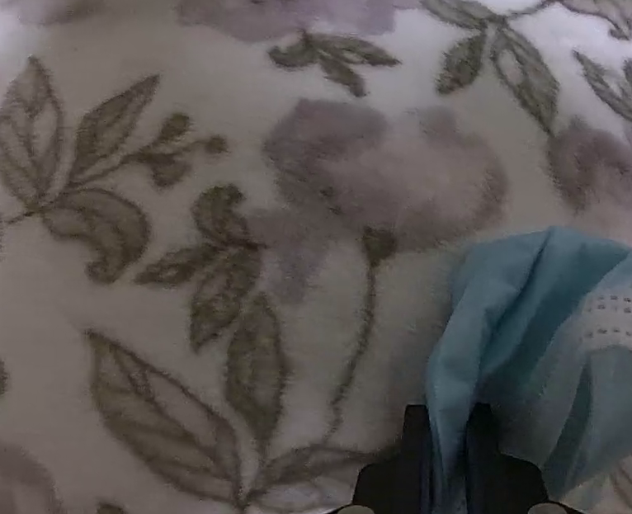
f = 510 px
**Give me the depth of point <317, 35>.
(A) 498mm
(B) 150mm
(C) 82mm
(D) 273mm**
B

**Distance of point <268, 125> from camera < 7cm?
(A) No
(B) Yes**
A

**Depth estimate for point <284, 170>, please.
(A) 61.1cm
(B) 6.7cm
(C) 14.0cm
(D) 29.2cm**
C

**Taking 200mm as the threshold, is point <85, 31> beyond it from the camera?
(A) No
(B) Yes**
A

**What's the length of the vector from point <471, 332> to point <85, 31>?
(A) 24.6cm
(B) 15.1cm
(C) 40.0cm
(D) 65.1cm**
B

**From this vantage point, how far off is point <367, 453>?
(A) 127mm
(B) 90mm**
A

